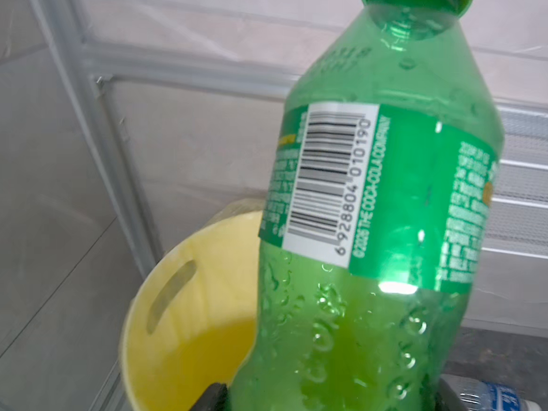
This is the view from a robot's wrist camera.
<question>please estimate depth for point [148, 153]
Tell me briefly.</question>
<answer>I'd estimate 54.7 centimeters.</answer>
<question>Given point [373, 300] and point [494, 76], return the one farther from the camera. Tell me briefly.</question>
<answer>I think point [494, 76].</answer>
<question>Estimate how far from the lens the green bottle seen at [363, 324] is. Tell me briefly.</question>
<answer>6.1 centimeters from the camera.</answer>
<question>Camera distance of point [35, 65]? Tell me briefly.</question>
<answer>About 41.9 centimeters from the camera.</answer>
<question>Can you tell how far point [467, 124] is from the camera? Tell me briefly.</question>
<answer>It's about 6.2 centimeters away.</answer>
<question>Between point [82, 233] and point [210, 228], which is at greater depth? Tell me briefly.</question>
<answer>Point [82, 233] is deeper.</answer>
